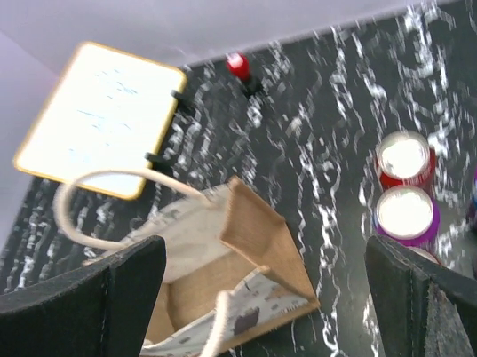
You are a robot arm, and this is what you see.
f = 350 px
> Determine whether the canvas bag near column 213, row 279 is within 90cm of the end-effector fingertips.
Yes.
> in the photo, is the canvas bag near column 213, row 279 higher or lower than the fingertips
Lower.
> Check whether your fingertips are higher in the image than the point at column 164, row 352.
Yes.
